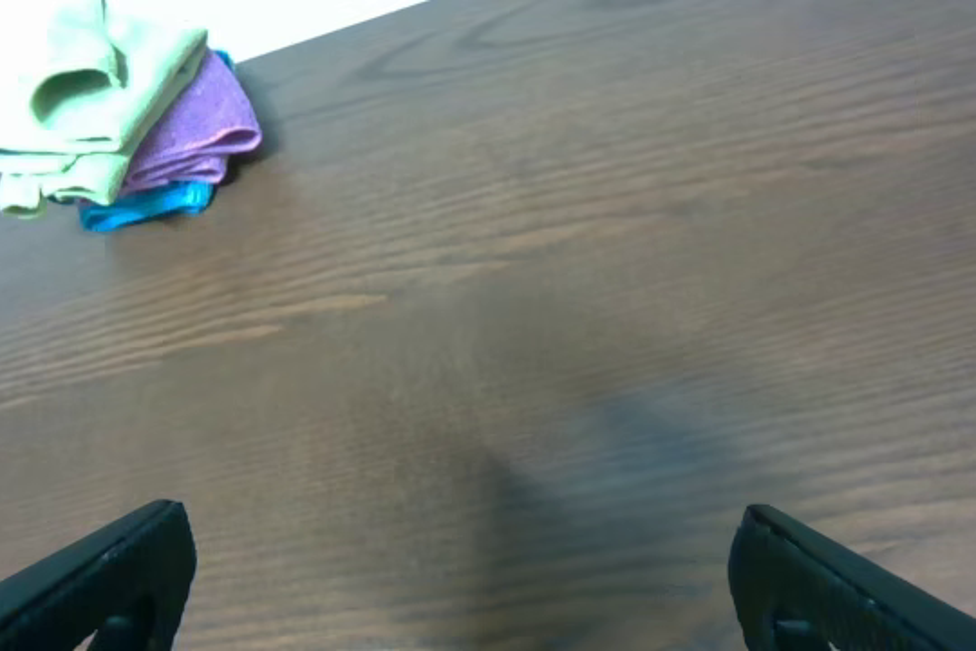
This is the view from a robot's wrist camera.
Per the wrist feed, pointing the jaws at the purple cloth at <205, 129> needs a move up.
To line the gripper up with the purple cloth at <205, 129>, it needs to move seventeen centimetres left.
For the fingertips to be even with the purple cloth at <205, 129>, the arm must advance thirty-four centimetres.
